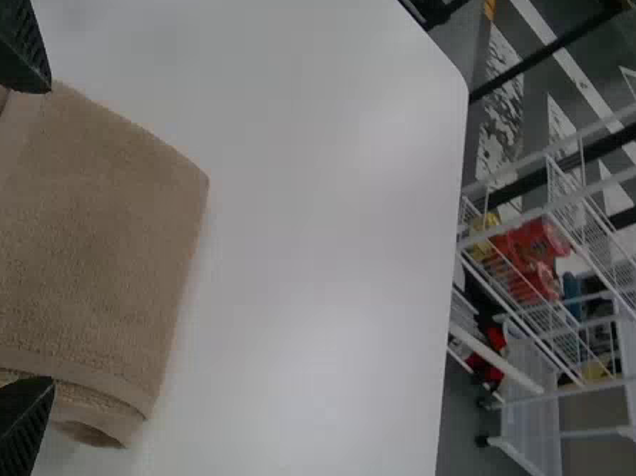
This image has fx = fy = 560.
Along the camera's viewing axis, the spot at pixel (x=367, y=148) is 61cm out.
Taking depth into account, the spot at pixel (x=367, y=148) and the spot at pixel (x=141, y=84) are 27cm apart.
The depth at the spot at pixel (x=207, y=398) is 35cm.
Seen from the camera, the spot at pixel (x=545, y=475) lies at a depth of 202cm.
A straight line from the spot at pixel (x=174, y=459) to the spot at pixel (x=207, y=398) would be 4cm long.
The spot at pixel (x=174, y=459) sits 32cm from the camera.
In the comparison between the spot at pixel (x=141, y=84) and the spot at pixel (x=518, y=443), the closer to the camera is the spot at pixel (x=141, y=84).
